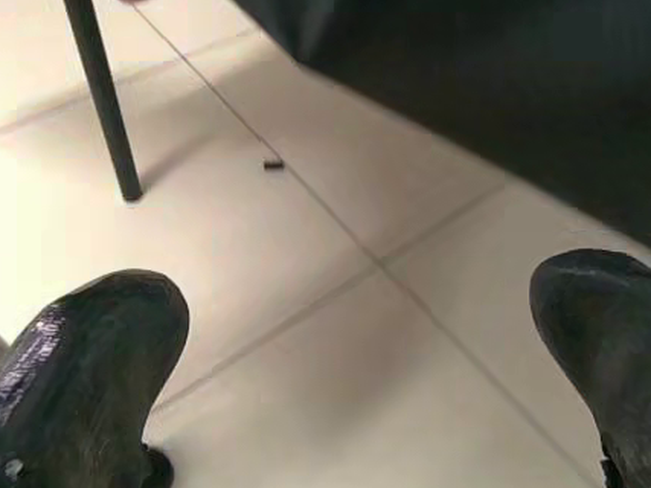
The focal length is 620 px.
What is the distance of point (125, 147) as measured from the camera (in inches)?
30.89

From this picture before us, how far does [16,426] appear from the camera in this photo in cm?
6.1

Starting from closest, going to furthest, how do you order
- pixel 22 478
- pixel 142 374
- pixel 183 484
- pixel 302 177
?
pixel 22 478 < pixel 142 374 < pixel 183 484 < pixel 302 177

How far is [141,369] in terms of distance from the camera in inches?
3.31

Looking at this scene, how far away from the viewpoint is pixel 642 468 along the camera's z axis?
0.249 feet

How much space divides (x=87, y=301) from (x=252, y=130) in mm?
937

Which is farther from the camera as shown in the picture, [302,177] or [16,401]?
[302,177]

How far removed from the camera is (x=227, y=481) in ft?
2.264

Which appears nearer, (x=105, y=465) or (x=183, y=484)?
(x=105, y=465)

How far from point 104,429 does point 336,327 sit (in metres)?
0.758

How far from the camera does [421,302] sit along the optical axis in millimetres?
837

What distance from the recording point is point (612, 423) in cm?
8.2

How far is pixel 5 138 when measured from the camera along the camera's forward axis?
0.942 m

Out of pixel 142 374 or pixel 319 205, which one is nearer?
pixel 142 374

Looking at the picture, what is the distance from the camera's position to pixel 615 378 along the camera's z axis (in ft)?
0.270

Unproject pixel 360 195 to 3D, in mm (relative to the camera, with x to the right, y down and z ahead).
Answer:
(51, -73, 918)

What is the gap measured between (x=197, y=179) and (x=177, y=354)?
0.852 m

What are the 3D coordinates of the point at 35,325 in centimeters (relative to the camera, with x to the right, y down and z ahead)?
(-3.5, 1.0, 7.3)

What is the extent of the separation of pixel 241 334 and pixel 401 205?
1.000ft

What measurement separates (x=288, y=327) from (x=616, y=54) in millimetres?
709

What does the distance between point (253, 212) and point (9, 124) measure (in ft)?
1.384

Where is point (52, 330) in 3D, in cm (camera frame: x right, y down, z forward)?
(-3.2, 1.0, 7.3)

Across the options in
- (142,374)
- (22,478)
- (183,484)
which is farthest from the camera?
(183,484)
